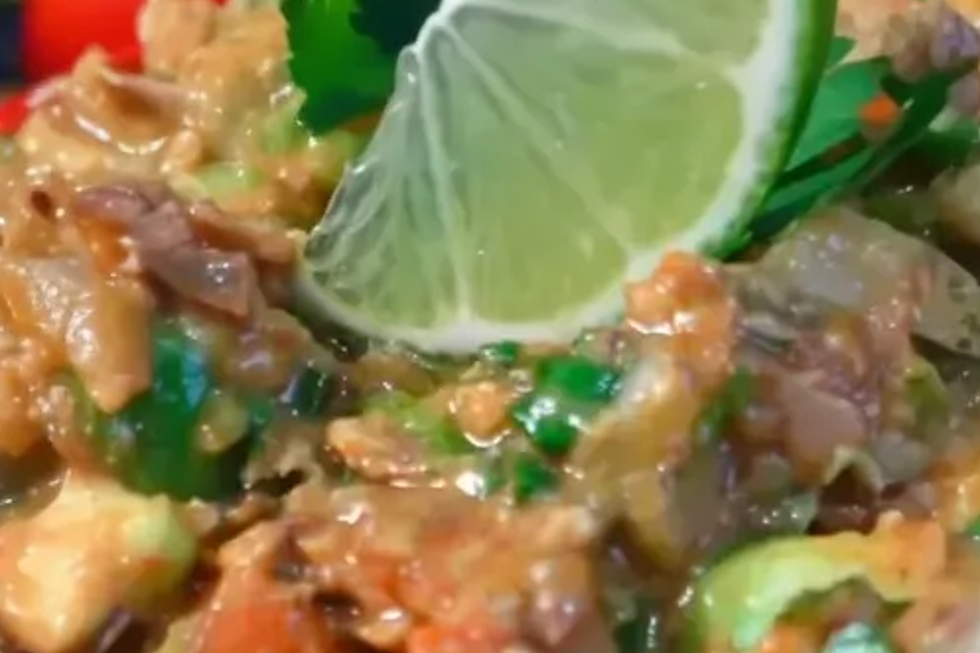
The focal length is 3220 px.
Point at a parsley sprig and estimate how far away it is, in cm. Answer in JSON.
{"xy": [365, 18], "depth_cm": 20.6}
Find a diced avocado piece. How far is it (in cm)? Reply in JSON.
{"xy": [71, 563], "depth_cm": 19.1}
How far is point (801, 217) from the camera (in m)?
0.203
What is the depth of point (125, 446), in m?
0.194
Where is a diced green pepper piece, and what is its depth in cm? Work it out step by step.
Pixel: (787, 582)
Edges: (693, 610), (890, 555)
Apparent size = sqrt((890 - 693)^2 + (610 - 555)^2) = 205 px
Real size ≈ 1.2 cm
Distance = focal length * real size / apparent size = 3220 * 1.2 / 205 = 18.8 cm
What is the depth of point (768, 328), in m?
0.195
